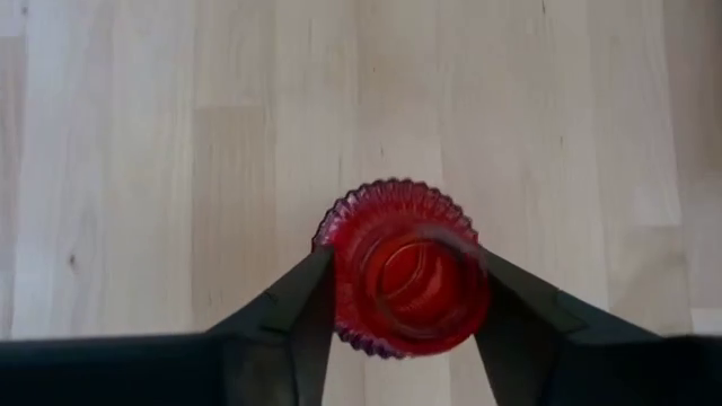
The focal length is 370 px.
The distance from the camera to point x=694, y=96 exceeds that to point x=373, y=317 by one hundred thirty millimetres.
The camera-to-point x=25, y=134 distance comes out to two hundred one millimetres.
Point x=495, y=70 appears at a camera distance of two hundred fourteen millimetres.
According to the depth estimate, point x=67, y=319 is one hundred ninety-four millimetres from the camera.
